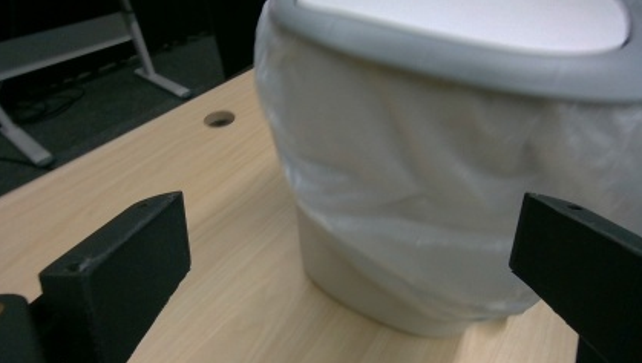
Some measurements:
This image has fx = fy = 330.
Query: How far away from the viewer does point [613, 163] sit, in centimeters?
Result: 12.7
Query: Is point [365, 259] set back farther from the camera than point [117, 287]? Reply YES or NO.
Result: YES
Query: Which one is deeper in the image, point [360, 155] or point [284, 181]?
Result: point [284, 181]
